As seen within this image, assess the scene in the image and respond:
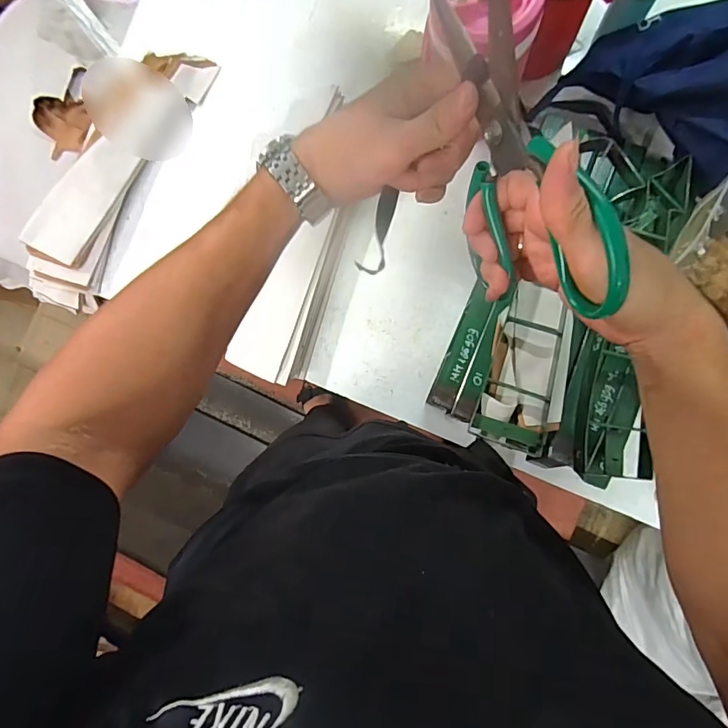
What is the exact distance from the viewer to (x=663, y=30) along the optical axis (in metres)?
0.664

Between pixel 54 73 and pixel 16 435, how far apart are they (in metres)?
1.252

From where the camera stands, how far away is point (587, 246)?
0.751 feet

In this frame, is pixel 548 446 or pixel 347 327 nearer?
pixel 548 446

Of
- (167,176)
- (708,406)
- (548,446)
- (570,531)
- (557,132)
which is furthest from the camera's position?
(570,531)

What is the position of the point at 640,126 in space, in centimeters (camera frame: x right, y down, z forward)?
(44.0, -37.8, 75.0)

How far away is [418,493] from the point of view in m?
0.315

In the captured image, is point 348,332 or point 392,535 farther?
point 348,332

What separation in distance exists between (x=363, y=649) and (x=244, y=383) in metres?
1.330

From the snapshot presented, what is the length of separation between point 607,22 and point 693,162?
0.259m

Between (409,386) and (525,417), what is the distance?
0.199 metres

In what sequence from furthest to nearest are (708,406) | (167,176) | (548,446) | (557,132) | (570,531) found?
1. (570,531)
2. (167,176)
3. (557,132)
4. (548,446)
5. (708,406)

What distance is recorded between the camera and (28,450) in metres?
0.248

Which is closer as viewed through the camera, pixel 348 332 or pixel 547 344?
pixel 547 344

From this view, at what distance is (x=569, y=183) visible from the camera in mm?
213

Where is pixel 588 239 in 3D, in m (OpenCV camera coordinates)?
(0.108, -0.060, 0.227)

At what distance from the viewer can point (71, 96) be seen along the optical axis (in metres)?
1.065

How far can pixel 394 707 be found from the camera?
6.75 inches

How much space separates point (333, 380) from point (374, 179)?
1.672 feet

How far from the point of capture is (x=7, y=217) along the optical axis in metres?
1.144

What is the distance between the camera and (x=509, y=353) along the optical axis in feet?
2.163

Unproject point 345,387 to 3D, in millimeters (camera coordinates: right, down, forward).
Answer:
(-31, 40, 790)

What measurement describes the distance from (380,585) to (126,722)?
11.9cm
